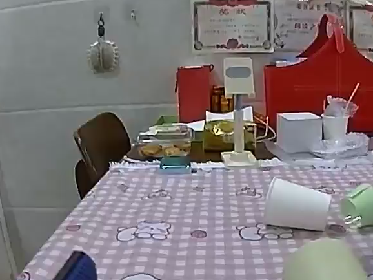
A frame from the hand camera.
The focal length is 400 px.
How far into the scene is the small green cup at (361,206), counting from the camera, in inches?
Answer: about 21.2 inches
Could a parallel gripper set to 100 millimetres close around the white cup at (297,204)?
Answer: yes
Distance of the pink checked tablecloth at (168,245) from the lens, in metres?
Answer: about 0.518 metres
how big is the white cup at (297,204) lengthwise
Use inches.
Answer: about 3.6 inches
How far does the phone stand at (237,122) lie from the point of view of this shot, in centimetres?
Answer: about 89.2 centimetres
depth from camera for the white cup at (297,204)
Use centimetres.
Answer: about 54.6 centimetres
